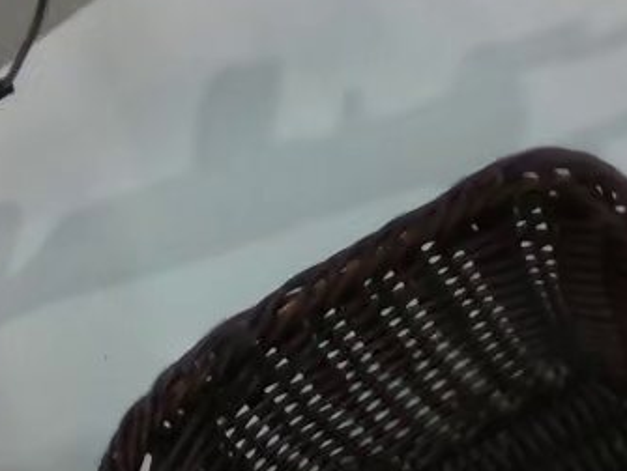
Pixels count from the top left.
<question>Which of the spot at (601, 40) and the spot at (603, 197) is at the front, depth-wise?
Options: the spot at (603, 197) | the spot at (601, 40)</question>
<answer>the spot at (603, 197)</answer>
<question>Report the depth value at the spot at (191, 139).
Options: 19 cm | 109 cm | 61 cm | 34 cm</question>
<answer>61 cm</answer>
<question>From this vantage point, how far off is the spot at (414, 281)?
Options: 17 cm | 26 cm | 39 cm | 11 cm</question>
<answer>39 cm</answer>
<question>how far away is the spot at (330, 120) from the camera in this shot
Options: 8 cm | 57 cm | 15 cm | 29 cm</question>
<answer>57 cm</answer>
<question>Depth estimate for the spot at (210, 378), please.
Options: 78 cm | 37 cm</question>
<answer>37 cm</answer>
